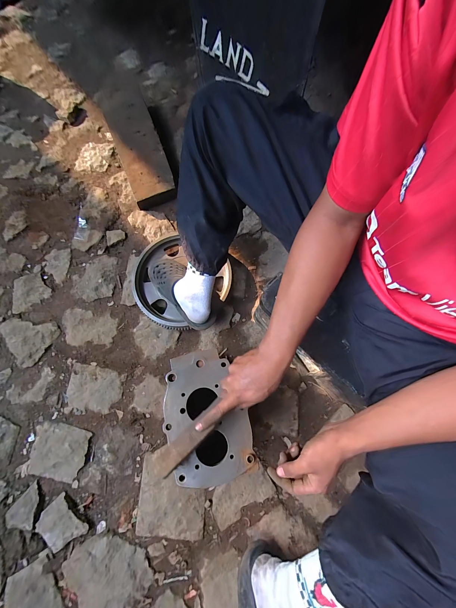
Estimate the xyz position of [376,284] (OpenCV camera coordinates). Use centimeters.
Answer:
(23.4, -3.0, 38.0)

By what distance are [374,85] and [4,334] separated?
106.2 cm

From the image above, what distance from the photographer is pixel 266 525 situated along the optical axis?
2.059 feet

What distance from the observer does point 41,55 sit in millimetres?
1009

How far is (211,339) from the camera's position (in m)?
0.77

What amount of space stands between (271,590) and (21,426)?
771mm

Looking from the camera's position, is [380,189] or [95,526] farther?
[95,526]

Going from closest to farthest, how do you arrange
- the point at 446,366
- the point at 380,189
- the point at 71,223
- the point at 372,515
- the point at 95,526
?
the point at 380,189
the point at 446,366
the point at 372,515
the point at 95,526
the point at 71,223

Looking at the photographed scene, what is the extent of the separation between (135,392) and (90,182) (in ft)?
2.57

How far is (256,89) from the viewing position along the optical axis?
50.4 centimetres

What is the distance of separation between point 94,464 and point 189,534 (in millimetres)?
320

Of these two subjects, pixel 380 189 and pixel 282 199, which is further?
pixel 282 199

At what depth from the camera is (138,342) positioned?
2.552ft

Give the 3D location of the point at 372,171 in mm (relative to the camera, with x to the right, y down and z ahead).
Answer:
(150, -137, 251)

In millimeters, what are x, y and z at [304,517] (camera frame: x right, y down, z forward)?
(202, 562, 635)

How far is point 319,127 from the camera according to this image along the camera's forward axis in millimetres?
420

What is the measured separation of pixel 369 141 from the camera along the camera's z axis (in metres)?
0.23

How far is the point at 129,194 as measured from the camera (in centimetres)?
90.9

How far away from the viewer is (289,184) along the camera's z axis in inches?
17.99

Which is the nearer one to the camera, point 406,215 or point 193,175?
point 406,215

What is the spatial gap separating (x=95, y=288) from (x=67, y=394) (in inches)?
13.31

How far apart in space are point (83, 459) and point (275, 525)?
1.822ft

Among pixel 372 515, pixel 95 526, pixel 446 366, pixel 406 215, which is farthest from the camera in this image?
pixel 95 526
